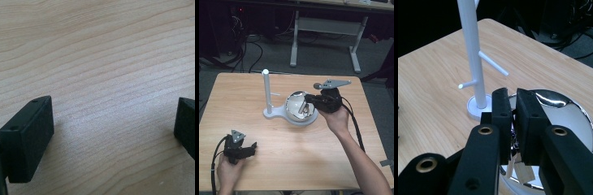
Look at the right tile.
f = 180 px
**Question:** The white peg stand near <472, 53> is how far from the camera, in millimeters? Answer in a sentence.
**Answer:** The white peg stand near <472, 53> lies at roughly 251mm from the camera.

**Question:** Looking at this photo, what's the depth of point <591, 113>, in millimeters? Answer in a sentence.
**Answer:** Point <591, 113> lies at roughly 338mm from the camera.

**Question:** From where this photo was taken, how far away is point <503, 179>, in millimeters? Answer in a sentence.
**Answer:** Point <503, 179> lies at roughly 265mm from the camera.

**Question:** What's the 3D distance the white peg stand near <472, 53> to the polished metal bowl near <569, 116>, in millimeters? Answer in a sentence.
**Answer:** The distance of the white peg stand near <472, 53> from the polished metal bowl near <569, 116> is about 156mm.

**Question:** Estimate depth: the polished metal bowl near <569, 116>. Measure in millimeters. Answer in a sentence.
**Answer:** The distance between the camera and the polished metal bowl near <569, 116> comes out to 219mm.

